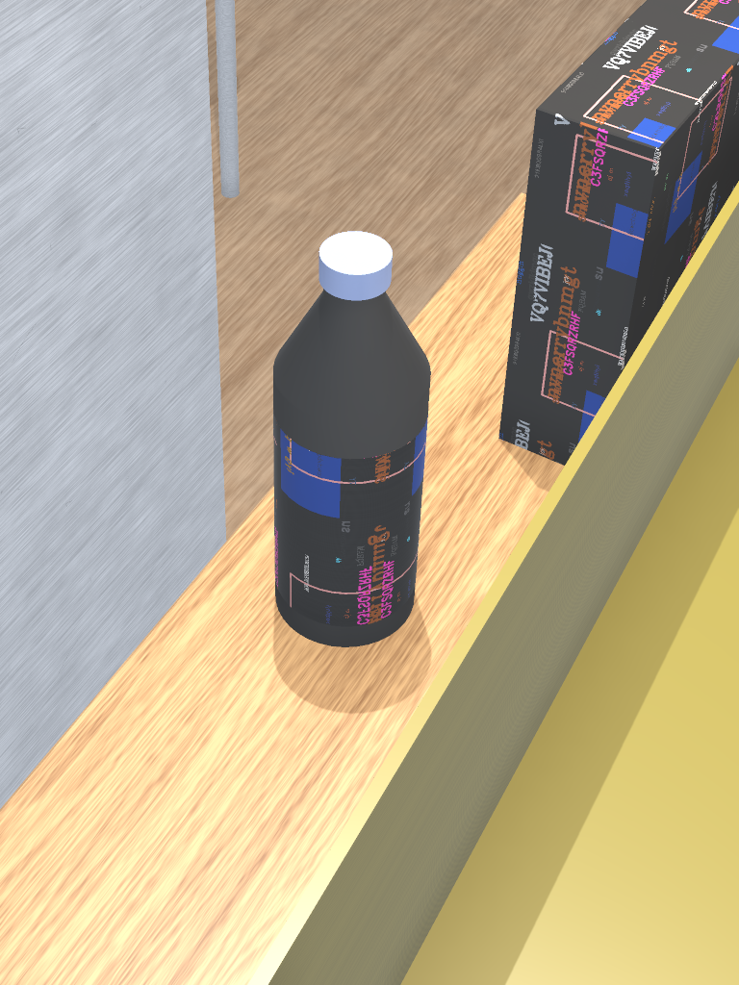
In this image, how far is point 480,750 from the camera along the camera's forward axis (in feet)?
2.23

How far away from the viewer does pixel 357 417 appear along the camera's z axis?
72.2 cm

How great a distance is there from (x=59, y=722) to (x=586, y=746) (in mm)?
651

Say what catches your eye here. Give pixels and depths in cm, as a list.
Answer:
- box [617, 209]: 79.9 cm

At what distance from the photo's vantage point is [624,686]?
807 millimetres

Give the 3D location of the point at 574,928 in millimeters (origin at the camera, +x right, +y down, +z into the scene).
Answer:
(85, 181, 714)

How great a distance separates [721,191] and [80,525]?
55.9 cm

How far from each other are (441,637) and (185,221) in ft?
1.66

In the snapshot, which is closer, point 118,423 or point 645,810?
point 645,810

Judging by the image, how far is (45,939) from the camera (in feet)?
2.31

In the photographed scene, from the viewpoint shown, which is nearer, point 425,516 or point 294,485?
point 294,485

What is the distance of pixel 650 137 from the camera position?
0.77 m

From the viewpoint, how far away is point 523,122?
2857mm

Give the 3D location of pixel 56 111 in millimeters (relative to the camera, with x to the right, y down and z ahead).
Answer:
(-188, -229, 1032)

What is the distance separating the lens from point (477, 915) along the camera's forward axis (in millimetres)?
717

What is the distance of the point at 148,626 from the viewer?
4.660 ft

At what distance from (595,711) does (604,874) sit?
3.48 inches

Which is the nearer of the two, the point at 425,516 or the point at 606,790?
the point at 606,790
